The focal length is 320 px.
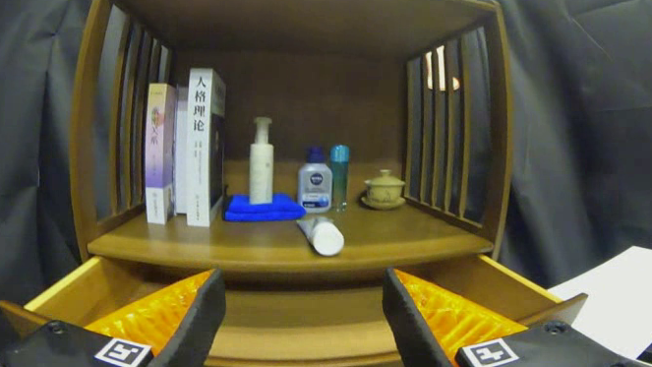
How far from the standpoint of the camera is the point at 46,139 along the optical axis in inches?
26.88

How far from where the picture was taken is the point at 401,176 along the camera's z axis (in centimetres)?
73.7

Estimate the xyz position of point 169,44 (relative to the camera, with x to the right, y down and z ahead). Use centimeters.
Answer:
(-32.3, -32.1, 54.9)

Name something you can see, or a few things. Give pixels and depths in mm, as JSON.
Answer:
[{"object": "wooden countertop", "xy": [401, 237], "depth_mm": 460}, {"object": "tan lidded cup", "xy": [383, 189], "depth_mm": 624}, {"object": "tall white pump bottle", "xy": [263, 160], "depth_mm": 578}, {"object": "folded blue cloth", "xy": [263, 208], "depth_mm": 530}, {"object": "white tube", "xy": [321, 234], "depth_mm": 377}, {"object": "small blue-capped bottle", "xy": [315, 182], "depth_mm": 586}]

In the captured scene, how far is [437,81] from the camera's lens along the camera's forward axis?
1.837 feet

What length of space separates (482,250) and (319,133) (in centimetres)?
44.2

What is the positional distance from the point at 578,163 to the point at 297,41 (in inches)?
39.65

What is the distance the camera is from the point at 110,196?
0.398m

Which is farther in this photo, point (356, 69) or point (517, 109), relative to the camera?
point (517, 109)

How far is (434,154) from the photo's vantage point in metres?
0.583

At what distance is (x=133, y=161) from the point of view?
457 mm

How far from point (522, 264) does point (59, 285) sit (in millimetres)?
1287

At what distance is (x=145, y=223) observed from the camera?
1.424 feet

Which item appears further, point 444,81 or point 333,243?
point 444,81

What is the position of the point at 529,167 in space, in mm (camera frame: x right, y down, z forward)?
(742, -43, 1006)

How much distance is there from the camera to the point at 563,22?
81.3 centimetres

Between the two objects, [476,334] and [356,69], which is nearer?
[476,334]

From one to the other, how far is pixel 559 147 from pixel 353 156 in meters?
0.798
